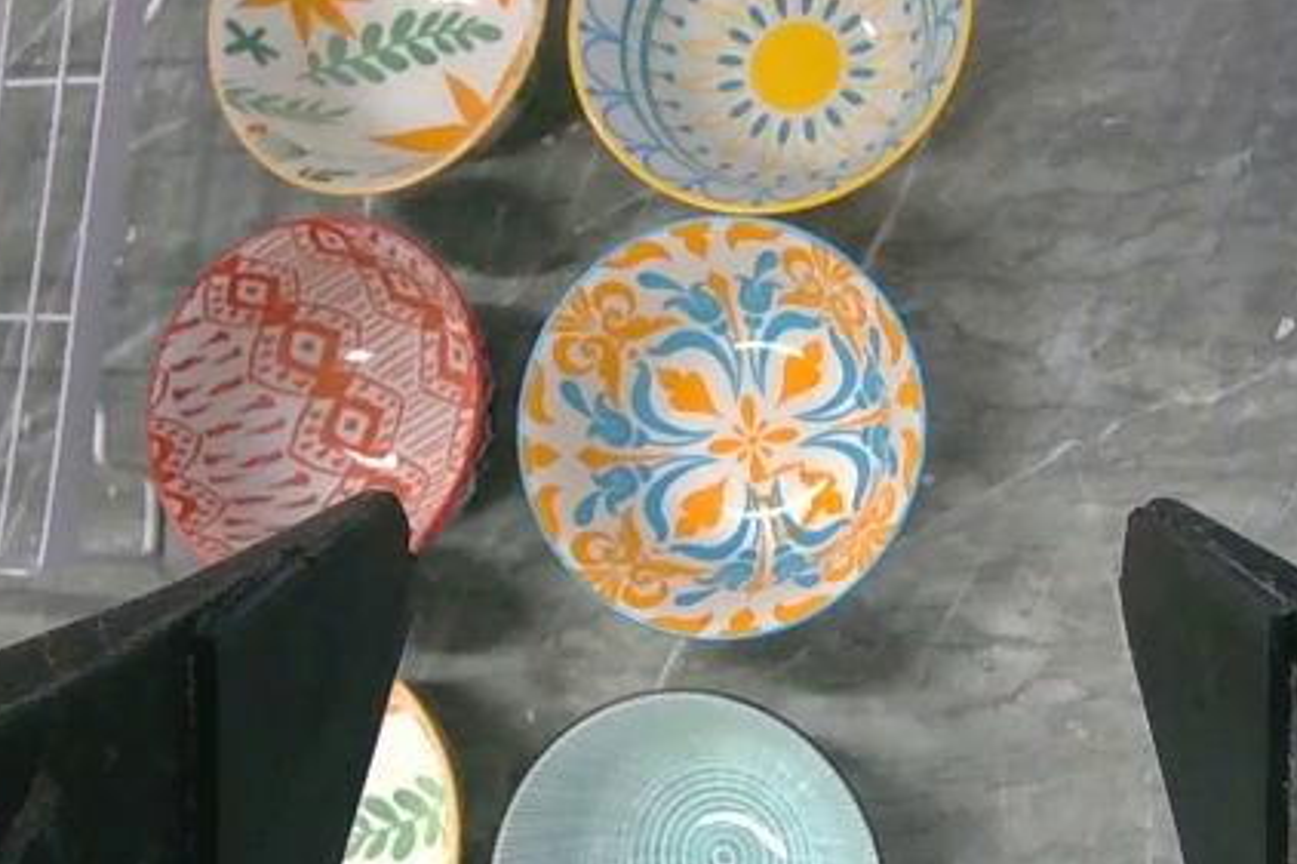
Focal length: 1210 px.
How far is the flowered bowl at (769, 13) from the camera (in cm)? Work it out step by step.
True span ≈ 12.2 cm
Opposite edges: (573, 16), (969, 16)
Span in the image = 969 - 573 = 396 px
Distance = focal length · true span / span in the image = 1210 · 12.2 / 396 = 37.3 cm
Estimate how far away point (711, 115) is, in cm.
40.2
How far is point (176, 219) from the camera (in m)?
0.457
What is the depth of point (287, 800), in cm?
11.3
